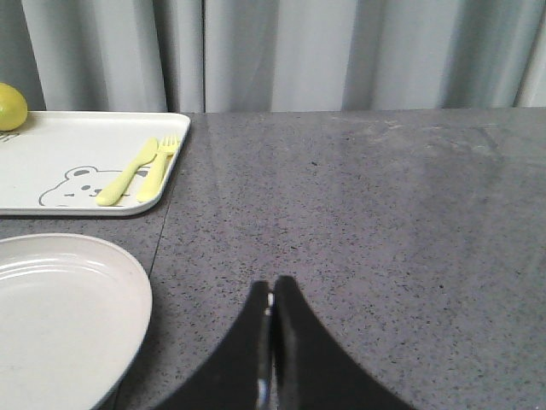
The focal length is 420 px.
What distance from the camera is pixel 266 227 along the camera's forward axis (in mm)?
412

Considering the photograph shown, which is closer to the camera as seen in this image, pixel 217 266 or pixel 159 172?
pixel 217 266

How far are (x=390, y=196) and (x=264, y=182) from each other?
142mm

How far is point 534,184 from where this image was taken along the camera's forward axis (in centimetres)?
49.6

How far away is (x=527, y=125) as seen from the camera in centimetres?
65.7

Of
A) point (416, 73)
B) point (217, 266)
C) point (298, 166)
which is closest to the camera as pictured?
point (217, 266)

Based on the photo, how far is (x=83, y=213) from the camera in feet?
1.358

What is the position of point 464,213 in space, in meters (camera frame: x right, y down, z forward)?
(0.202, 0.019, 0.440)

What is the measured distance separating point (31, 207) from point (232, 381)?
0.408 m

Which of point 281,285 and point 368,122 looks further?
point 368,122

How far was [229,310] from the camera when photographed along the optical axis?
319 millimetres

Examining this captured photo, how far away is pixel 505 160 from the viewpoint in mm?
548

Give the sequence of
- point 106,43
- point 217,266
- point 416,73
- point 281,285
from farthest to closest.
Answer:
point 416,73 > point 106,43 > point 217,266 > point 281,285

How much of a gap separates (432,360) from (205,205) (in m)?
0.260

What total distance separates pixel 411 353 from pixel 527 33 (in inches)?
23.91

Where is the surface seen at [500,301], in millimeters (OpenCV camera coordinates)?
(181, 83, 333)

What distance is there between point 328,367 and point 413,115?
0.669m

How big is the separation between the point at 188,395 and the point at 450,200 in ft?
1.472

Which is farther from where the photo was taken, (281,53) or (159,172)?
(281,53)

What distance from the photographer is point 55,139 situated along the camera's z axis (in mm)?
569

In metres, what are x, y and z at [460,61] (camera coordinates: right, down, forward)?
(0.310, -0.217, 0.692)

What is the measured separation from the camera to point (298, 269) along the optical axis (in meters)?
0.360

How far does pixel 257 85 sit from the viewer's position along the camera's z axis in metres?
0.703
